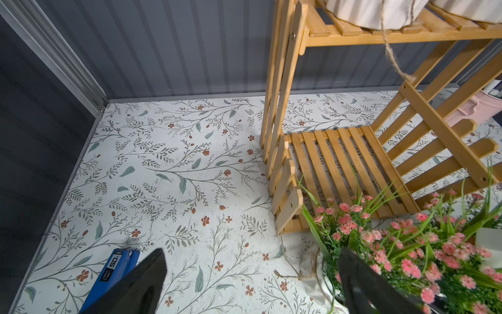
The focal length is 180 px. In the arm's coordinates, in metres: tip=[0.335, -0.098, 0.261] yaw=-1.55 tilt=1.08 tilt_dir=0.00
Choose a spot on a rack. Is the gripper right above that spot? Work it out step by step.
Rack: pixel (300, 31)
Spot straight below the gripper: (245, 277)
Error right in the image ≈ 0.043 m
Error up in the image ≈ 0.162 m
Image right, in the arm's axes = (cos(yaw), sin(yaw)) = (cos(-1.55), sin(-1.55)) = (0.021, -1.000)
Image up, in the arm's axes = (-sin(yaw), cos(yaw)) = (1.000, 0.021)
Move = error right · image right + error up · image up = 0.043 · (0.021, -1.000) + 0.162 · (1.000, 0.021) = (0.163, -0.040) m
New position = tip + move = (0.335, -0.098) + (0.163, -0.040) = (0.498, -0.138) m
Distance to move = √(0.163² + (-0.040)²) = 0.168 m
Lined up (within 0.02 m)? 0.168 ≥ 0.02, so no
